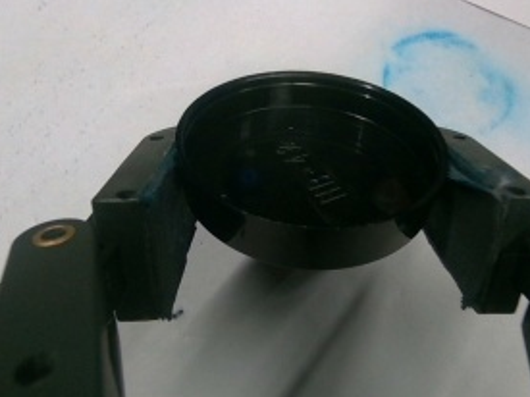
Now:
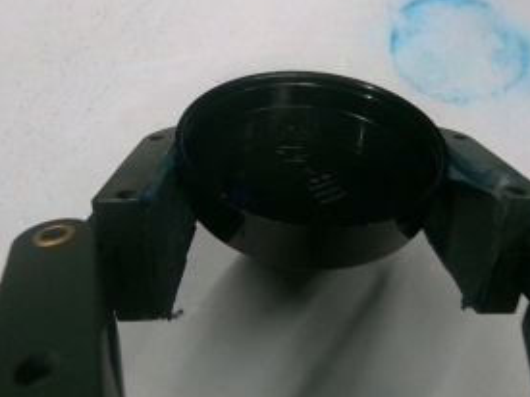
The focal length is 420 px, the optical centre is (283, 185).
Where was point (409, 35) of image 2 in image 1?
[401, 72]
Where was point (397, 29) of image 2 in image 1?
[390, 66]
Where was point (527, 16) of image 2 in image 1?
[511, 59]
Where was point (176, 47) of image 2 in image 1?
[172, 73]
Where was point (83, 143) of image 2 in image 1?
[75, 166]
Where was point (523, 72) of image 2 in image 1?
[508, 111]
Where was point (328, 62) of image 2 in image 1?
hidden
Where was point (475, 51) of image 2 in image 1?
[463, 89]
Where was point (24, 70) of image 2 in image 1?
[16, 89]
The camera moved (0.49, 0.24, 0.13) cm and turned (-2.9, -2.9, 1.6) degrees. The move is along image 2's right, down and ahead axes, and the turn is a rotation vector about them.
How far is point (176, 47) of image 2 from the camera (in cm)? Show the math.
In image 1: (172, 73)
Lens distortion: small
Corrected for the turn = (172, 73) rotated by (2.9, 2.9, -1.6) degrees = (190, 54)
Disparity in x = 190 - 176 = 14 px
Pixels from centre = 190 - 283 = -93 px
Depth = (focal length * move right - pixels from centre * move ahead) / disparity = (420 * 0.49 - (-93) * 0.13) / 14 = (205.8 - (-12.09)) / 14 = 217.89 / 14 = 15.6 cm
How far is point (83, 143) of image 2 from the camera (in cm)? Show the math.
In image 1: (75, 166)
Lens distortion: small
Corrected for the turn = (75, 166) rotated by (2.9, 2.9, -1.6) degrees = (100, 151)
Disparity in x = 100 - 83 = 17 px
Pixels from centre = 100 - 283 = -183 px
Depth = (focal length * move right - pixels from centre * move ahead) / disparity = (420 * 0.49 - (-183) * 0.13) / 17 = (205.8 - (-23.79)) / 17 = 229.59 / 17 = 13.5 cm
